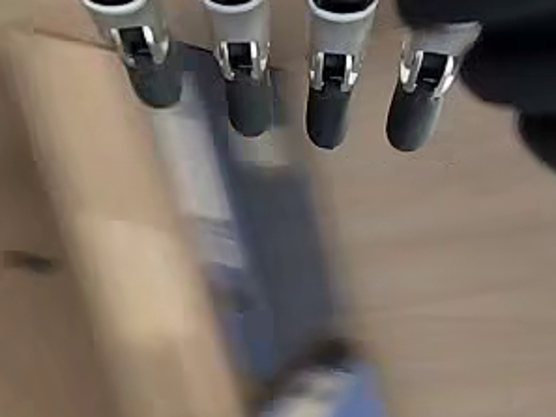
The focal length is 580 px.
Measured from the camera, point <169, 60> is 17.2 cm away.
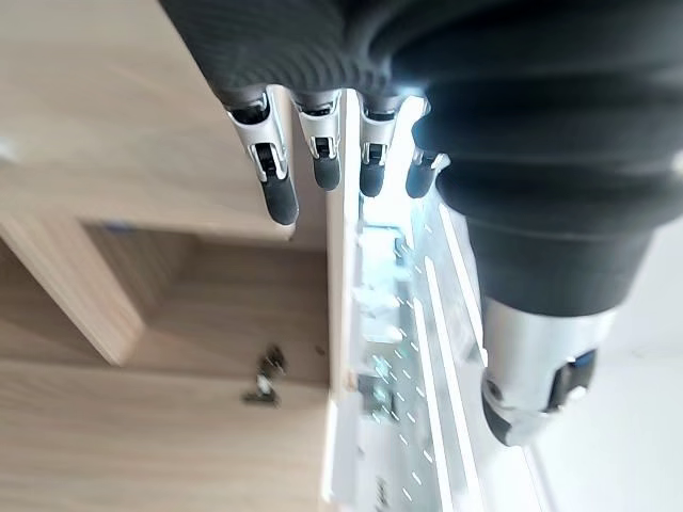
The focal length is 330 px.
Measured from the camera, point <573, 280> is 6.8 cm away.
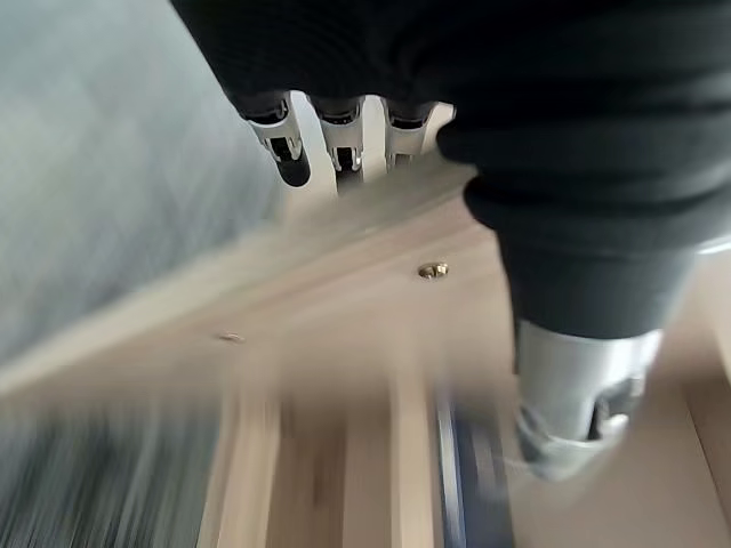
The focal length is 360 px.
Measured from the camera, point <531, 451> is 9.9 cm away.
